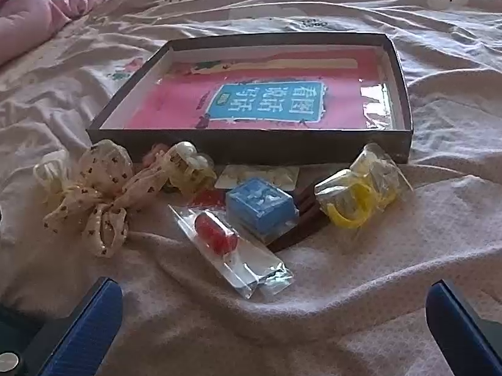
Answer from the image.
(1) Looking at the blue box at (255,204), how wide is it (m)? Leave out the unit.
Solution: 0.046
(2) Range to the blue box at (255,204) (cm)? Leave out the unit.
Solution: 24.5
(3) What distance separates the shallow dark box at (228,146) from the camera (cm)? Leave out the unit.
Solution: 31.3
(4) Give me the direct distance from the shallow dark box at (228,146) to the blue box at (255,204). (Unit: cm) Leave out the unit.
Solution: 8.5
